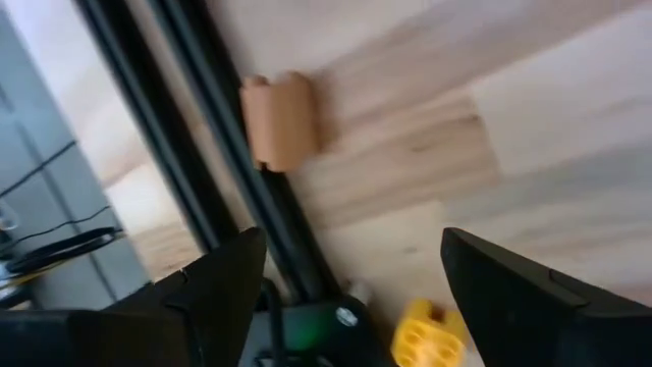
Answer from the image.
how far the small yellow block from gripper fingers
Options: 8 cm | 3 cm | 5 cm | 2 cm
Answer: 8 cm
